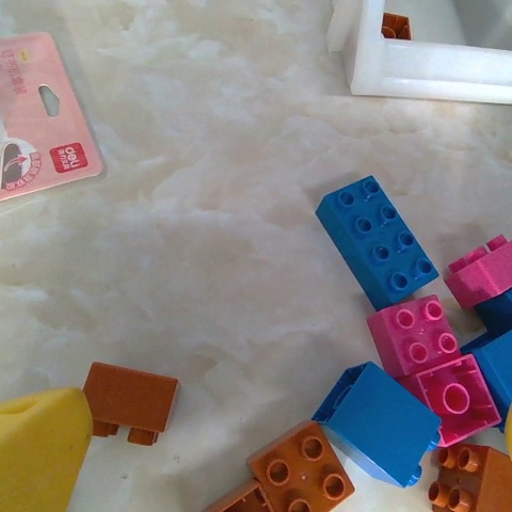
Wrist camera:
Q: Asked to hand over the left-hand one of the two as seen in the picture, which would you give, the brown brick near column 132, row 398 or the pink four-stud brick near column 419, row 334?
A: the brown brick
Q: If the brown brick near column 132, row 398 were nudged slightly to the left from the camera's view, would the brown brick near column 132, row 398 and the pink four-stud brick near column 419, row 334 end up further apart or closer together?
A: further apart
